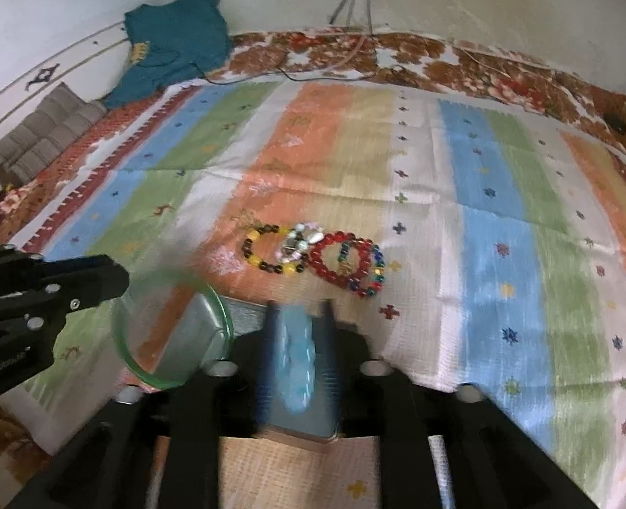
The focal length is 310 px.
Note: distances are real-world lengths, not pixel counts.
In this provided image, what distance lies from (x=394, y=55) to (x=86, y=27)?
1078 mm

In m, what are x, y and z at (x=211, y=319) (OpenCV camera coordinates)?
(-0.092, 0.060, 0.263)

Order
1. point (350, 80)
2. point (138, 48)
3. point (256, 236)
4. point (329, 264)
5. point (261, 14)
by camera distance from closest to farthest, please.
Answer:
point (329, 264) → point (256, 236) → point (350, 80) → point (138, 48) → point (261, 14)

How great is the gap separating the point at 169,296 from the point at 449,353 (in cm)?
29.3

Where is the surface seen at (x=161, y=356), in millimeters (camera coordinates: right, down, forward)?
(-114, 79, 204)

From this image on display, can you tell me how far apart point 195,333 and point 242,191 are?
0.776ft

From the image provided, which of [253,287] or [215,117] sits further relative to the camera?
[215,117]

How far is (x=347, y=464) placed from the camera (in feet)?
0.664

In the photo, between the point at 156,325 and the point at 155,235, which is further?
the point at 155,235

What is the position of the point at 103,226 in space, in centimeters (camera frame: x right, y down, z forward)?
(-32.2, -3.9, 39.2)

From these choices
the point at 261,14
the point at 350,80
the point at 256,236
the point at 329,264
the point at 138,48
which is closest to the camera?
the point at 329,264

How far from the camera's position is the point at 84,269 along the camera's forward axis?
124 mm

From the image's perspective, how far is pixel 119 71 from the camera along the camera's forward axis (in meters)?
0.824

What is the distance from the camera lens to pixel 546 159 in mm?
461

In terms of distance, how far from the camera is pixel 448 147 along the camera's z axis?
475mm

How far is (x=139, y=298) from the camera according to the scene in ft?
0.999

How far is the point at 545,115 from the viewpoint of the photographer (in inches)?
22.81

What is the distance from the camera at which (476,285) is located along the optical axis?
0.308 meters

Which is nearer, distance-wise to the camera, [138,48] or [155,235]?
[155,235]

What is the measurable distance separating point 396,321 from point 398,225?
0.132 m

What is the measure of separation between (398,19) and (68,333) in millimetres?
1149

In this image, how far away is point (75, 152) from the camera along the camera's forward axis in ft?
1.838

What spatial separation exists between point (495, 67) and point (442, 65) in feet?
0.591
